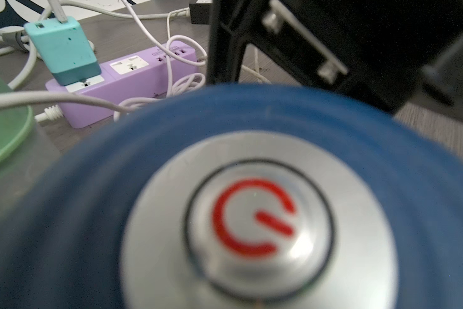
1. If a text caption were centered exactly between the teal adapter and the purple power strip, on which side of the caption would the purple power strip be: right or left?
right
2. To put a marker next to the teal adapter on the side nearest the purple power strip, should it go on the left or right of the teal adapter in the photo?
right
